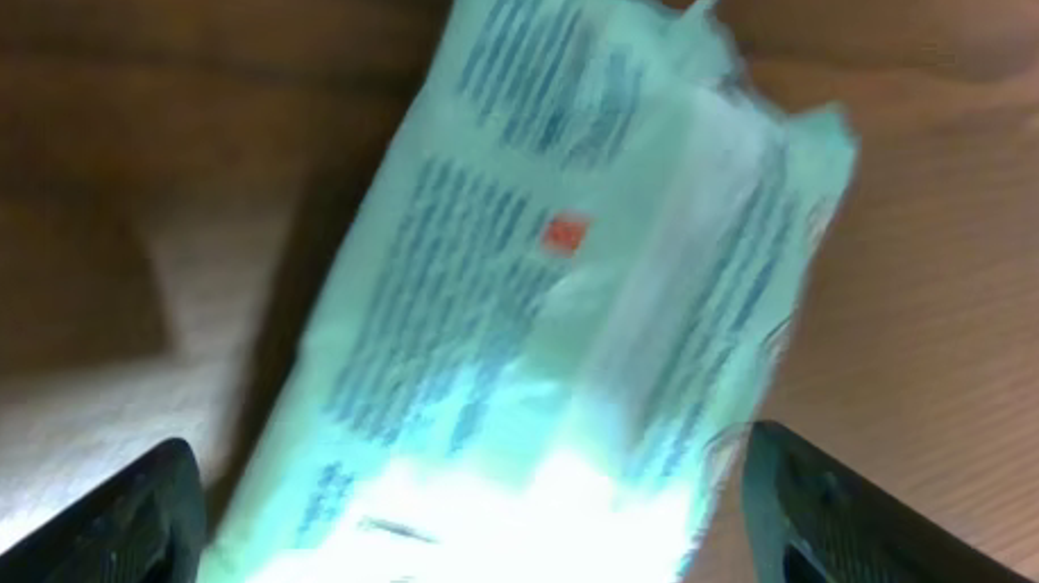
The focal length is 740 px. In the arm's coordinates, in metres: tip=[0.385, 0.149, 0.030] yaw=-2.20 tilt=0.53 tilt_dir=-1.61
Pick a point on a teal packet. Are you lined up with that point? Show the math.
Teal packet: at (545, 336)
Going straight down, the gripper lands at: (417, 459)
Error right in the image ≈ 0.018 m
Error up in the image ≈ 0.017 m
Image right, in the arm's axes = (cos(yaw), sin(yaw)) = (cos(-2.20), sin(-2.20)) = (-0.589, -0.808)
Image up, in the arm's axes = (-sin(yaw), cos(yaw)) = (0.808, -0.589)
Move = error right * image right + error up * image up = 0.018 * (-0.589, -0.808) + 0.017 * (0.808, -0.589) = (0.003, -0.025) m
Target = tip + move = (0.385, 0.149) + (0.003, -0.025) = (0.388, 0.124) m
Distance to move = sqrt(0.003^2 + (-0.025)^2) = 0.025 m
Lined up (within 0.02 m)? 0.025 >= 0.02, so no
